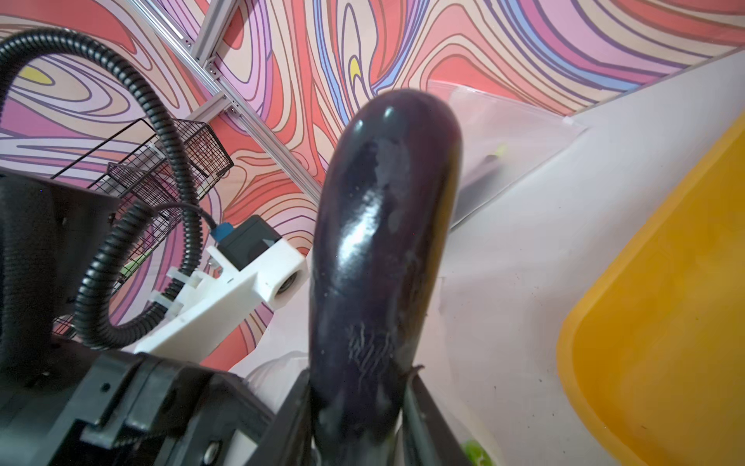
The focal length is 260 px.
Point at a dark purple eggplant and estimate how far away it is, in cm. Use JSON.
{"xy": [383, 249], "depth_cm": 6.3}
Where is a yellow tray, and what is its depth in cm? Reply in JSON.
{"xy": [665, 323], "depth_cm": 18.3}
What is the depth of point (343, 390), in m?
0.08
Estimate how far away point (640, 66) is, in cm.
34.3
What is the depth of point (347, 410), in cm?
7.7
